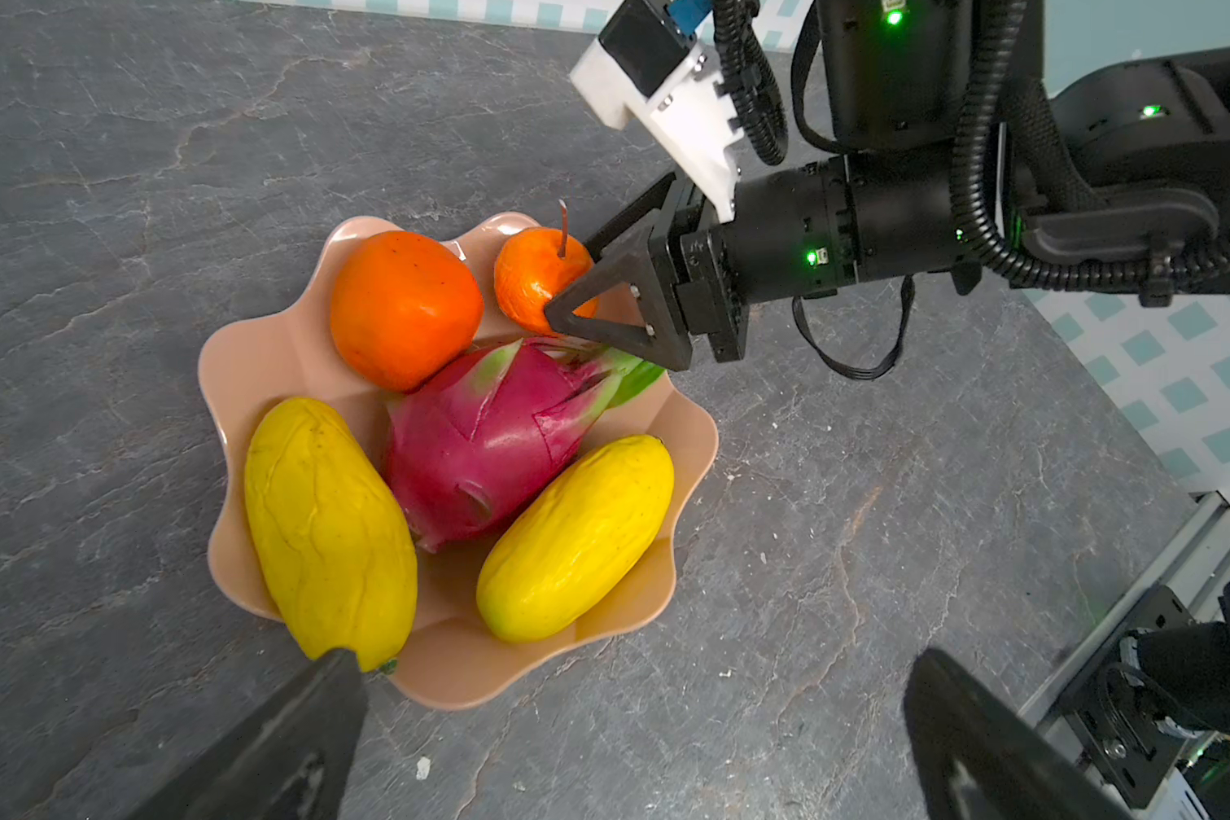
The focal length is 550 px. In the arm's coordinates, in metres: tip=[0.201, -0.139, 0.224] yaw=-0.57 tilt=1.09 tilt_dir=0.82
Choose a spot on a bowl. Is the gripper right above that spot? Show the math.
Bowl: pixel (266, 359)
Where the gripper would land: (476, 741)
Offset right in the picture ≈ -0.127 m
Offset up in the picture ≈ 0.145 m
Picture right, in the arm's axes = (cos(yaw), sin(yaw)) = (cos(-0.57), sin(-0.57)) = (0.842, -0.540)
Picture up, in the arm's axes = (-sin(yaw), cos(yaw)) = (0.540, 0.842)
Move = offset right × picture right + offset up × picture up = -0.127 × (0.842, -0.540) + 0.145 × (0.540, 0.842) = (-0.029, 0.191) m
Target = tip + move = (0.201, -0.139) + (-0.029, 0.191) = (0.172, 0.052) m
Distance to move = √((-0.029)² + 0.191²) = 0.193 m
Lined up (within 0.02 m)? 0.193 ≥ 0.02, so no
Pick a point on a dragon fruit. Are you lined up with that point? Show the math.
Dragon fruit: pixel (488, 431)
Where the gripper would land: (476, 741)
Offset right in the picture ≈ -0.021 m, ignoring height (the point only appears right of the landing spot because of the viewpoint)
Offset up in the picture ≈ 0.109 m
Picture right, in the arm's axes = (cos(yaw), sin(yaw)) = (cos(-0.57), sin(-0.57)) = (0.842, -0.540)
Picture up, in the arm's axes = (-sin(yaw), cos(yaw)) = (0.540, 0.842)
Move = offset right × picture right + offset up × picture up = -0.021 × (0.842, -0.540) + 0.109 × (0.540, 0.842) = (0.041, 0.103) m
Target = tip + move = (0.201, -0.139) + (0.041, 0.103) = (0.242, -0.036) m
Distance to move = √(0.041² + 0.103²) = 0.111 m
Lined up (within 0.02 m)? 0.111 ≥ 0.02, so no
